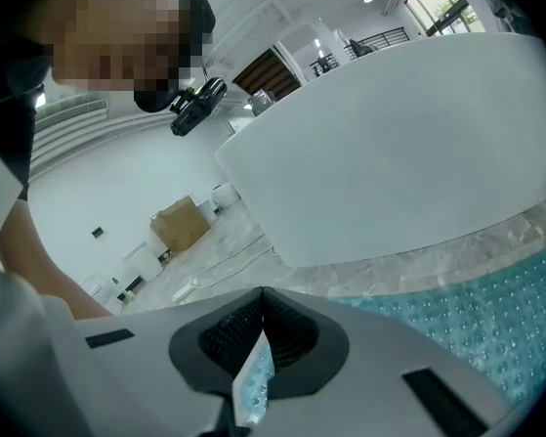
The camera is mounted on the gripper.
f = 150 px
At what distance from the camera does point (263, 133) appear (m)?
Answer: 0.372 m
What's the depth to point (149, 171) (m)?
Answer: 2.271 m
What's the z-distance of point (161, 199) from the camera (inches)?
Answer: 94.6 in
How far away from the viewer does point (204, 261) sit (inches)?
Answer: 48.3 in
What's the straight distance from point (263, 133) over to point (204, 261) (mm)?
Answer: 1211 mm
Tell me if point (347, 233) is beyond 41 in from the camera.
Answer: no
